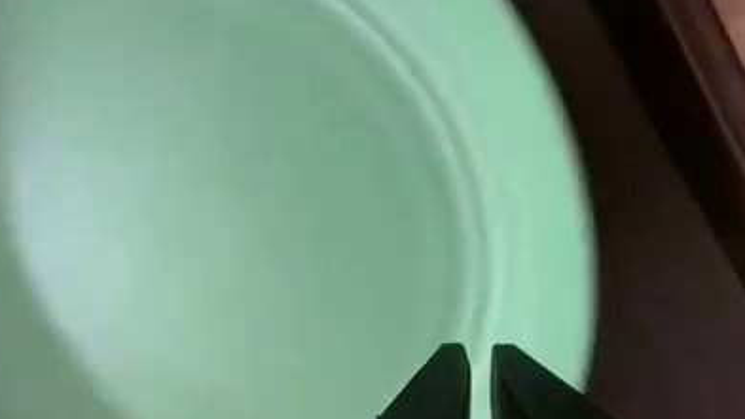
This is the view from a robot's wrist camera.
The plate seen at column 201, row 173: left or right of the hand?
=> In the photo, the plate seen at column 201, row 173 is found to the left of the gripper.
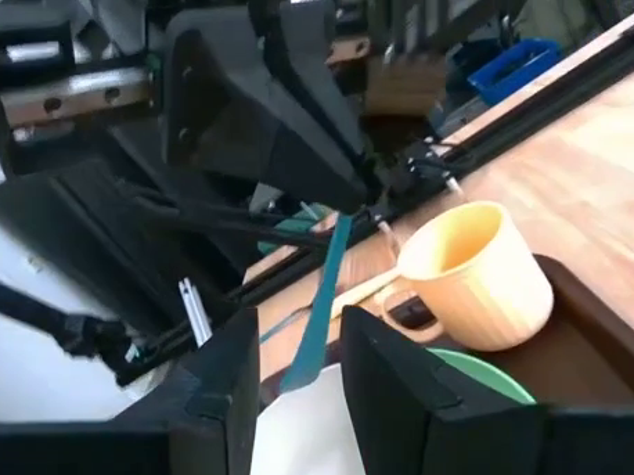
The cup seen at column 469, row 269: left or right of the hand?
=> In the photo, the cup seen at column 469, row 269 is found to the right of the gripper.
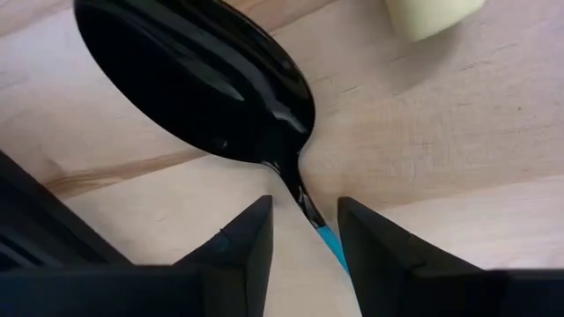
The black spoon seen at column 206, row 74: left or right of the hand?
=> In the photo, the black spoon seen at column 206, row 74 is found to the left of the gripper.
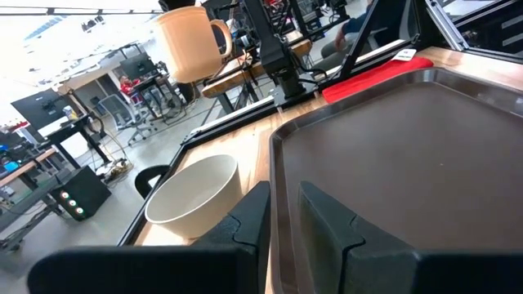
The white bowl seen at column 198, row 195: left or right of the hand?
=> In the photo, the white bowl seen at column 198, row 195 is found to the left of the gripper.
